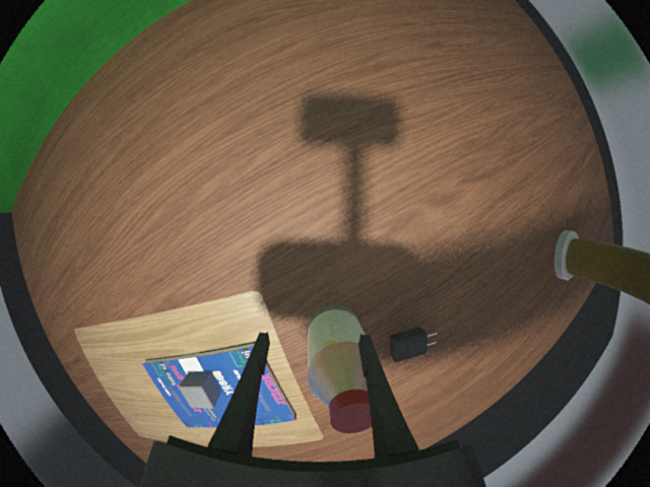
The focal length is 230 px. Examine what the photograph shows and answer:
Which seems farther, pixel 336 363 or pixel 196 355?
pixel 196 355

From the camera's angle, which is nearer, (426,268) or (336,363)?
(336,363)

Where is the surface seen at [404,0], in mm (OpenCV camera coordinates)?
(125, -381, 200)

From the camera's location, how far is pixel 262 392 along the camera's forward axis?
229 millimetres

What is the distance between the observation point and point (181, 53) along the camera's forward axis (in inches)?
7.51

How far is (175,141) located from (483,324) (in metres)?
0.457

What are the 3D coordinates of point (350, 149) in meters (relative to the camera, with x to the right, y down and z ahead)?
(0.026, -0.096, 0.222)

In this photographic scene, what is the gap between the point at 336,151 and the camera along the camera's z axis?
0.221 metres

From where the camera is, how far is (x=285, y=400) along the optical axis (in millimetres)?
243

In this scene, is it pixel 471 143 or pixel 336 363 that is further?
pixel 471 143

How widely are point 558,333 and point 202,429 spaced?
700mm

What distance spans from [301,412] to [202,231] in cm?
25.9

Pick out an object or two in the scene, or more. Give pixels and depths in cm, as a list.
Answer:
- book (225, 378): 22.5 cm
- bottle (338, 367): 13.6 cm
- plug (409, 344): 22.5 cm
- cube (200, 389): 18.9 cm

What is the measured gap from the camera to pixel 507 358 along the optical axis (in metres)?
0.271

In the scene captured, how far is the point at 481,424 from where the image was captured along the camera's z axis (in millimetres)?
1330

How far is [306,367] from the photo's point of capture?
0.796ft

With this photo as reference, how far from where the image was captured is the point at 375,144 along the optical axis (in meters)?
0.223

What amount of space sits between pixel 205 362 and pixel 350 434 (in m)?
0.235
